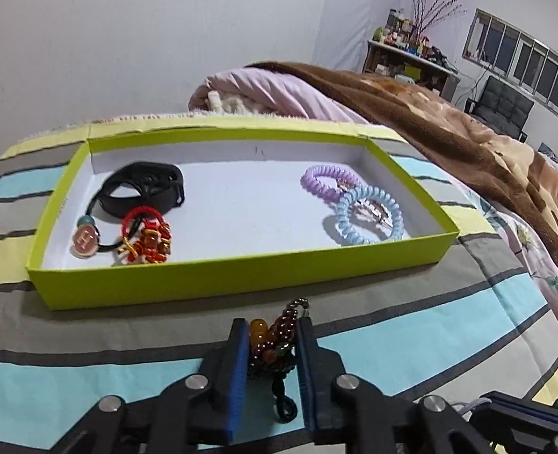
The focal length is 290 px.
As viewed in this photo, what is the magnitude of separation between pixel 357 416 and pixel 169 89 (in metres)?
1.355

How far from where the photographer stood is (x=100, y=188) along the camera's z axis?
0.582ft

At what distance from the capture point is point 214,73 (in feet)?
4.054

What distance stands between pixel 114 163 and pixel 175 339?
0.173 m

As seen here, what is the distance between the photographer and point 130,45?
2.830 feet

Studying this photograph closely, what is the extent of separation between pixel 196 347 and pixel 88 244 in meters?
0.094

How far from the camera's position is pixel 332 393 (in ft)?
0.235

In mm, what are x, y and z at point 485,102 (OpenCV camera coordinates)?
(1656, -1039, 1709)

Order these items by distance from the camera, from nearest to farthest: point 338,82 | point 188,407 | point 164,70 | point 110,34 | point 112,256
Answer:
point 188,407 < point 112,256 < point 338,82 < point 110,34 < point 164,70

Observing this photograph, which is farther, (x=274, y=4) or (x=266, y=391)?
(x=274, y=4)

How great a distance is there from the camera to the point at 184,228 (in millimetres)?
184

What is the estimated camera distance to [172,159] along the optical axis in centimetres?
23.9

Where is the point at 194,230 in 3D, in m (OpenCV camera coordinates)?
(-0.055, 0.002, 0.184)

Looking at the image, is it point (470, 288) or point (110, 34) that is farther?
point (110, 34)

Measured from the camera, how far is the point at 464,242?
232 mm

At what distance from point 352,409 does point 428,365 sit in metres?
0.104

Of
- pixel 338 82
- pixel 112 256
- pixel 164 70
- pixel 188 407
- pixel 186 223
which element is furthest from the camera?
pixel 164 70

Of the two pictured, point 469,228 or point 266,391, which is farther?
point 469,228

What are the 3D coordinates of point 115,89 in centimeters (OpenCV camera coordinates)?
(-65.3, -57.6, 93.6)

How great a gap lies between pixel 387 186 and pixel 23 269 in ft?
1.020

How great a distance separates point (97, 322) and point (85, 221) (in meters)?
0.072

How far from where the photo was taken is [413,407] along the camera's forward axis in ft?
0.213

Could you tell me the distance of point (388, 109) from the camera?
1.945 ft
